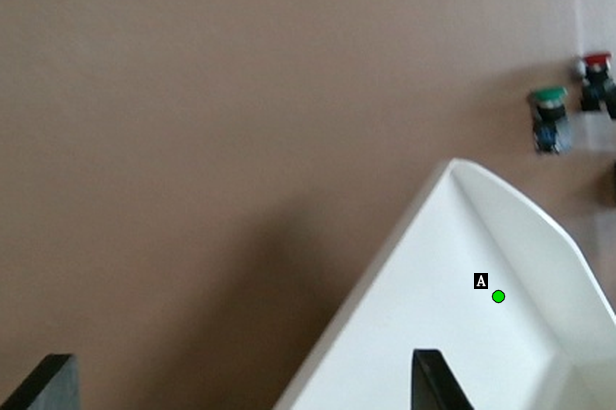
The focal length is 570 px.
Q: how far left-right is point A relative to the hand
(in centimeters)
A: Right by 15.9 centimeters.
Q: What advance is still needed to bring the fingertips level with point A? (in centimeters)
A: About 22.2 centimeters.
